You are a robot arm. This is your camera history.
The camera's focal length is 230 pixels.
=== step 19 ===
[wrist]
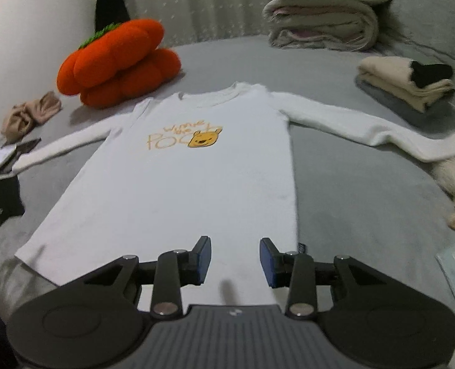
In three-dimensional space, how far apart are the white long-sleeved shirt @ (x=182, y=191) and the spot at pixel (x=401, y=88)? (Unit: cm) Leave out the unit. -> 38.0
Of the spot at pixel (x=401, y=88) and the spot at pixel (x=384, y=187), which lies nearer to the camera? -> spot at pixel (x=384, y=187)
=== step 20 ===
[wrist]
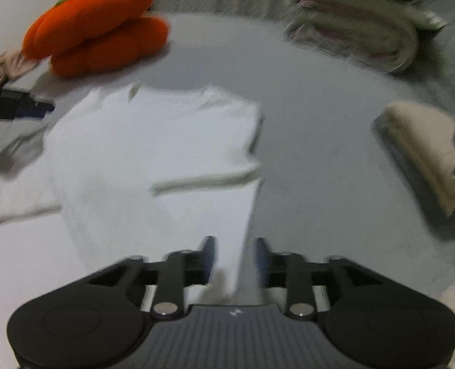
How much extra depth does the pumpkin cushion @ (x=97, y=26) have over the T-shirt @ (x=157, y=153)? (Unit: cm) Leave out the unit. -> 5.0
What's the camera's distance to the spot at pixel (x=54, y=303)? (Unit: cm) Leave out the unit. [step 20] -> 4.7
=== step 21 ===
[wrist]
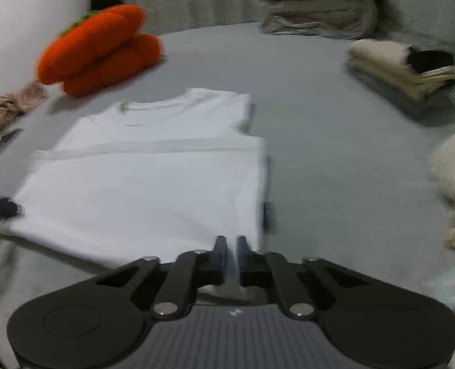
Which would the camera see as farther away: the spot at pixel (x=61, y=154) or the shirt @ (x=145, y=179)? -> spot at pixel (x=61, y=154)
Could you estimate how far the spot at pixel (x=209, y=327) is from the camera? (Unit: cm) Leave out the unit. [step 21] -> 4.9
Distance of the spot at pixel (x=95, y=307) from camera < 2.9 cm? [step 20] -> no
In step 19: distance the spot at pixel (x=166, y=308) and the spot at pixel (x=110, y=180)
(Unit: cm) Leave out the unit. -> 29.1
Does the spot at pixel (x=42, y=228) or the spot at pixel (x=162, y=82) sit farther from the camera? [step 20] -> spot at pixel (x=162, y=82)
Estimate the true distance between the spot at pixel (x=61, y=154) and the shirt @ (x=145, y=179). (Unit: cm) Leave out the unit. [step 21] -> 18.0
